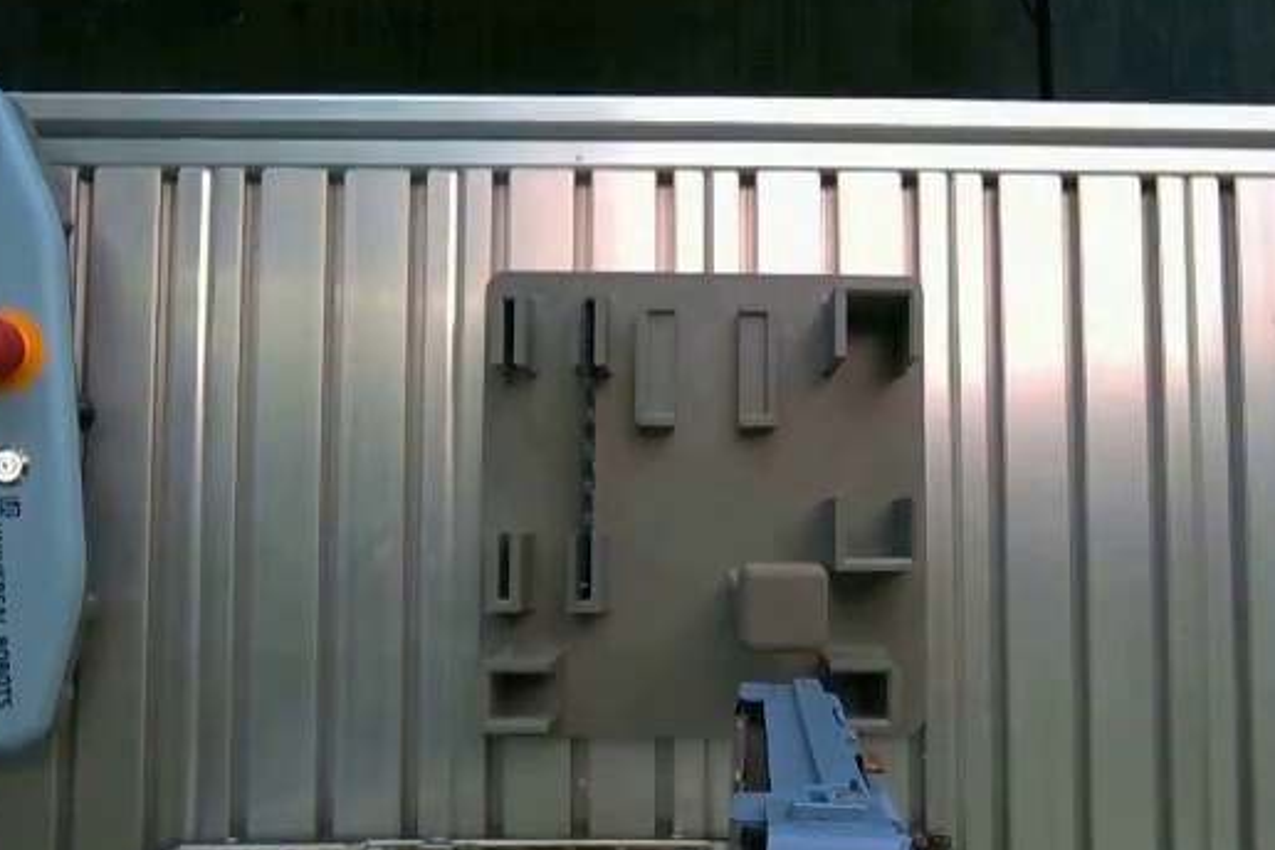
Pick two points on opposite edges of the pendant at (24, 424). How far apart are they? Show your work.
True size ≈ 27.2 cm
Endpoints: (24, 124), (24, 747)
Apparent size = 747 − 124 = 623 px
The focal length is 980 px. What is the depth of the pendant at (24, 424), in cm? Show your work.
Depth = focal length × true size ÷ apparent size = 980 × 27.2 ÷ 623 = 42.8 cm
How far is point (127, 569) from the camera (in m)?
0.452
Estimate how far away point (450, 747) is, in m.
0.451
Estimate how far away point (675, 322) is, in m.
0.450
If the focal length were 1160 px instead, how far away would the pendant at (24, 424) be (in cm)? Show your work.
Depth = focal length × true size ÷ apparent size = 1160 × 27.2 ÷ 623 = 50.6 cm
